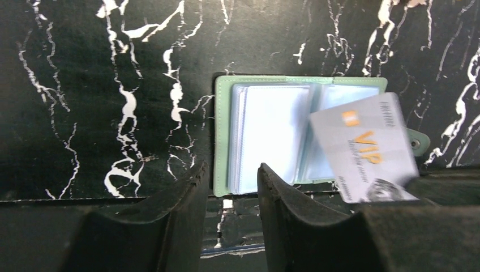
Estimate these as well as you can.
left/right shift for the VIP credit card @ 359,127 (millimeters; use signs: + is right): 87
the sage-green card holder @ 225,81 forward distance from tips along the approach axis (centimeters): 7.0
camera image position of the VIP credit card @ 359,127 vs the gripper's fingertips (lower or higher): higher
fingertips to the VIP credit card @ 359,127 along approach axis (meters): 0.031
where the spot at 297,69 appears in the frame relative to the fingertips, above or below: above
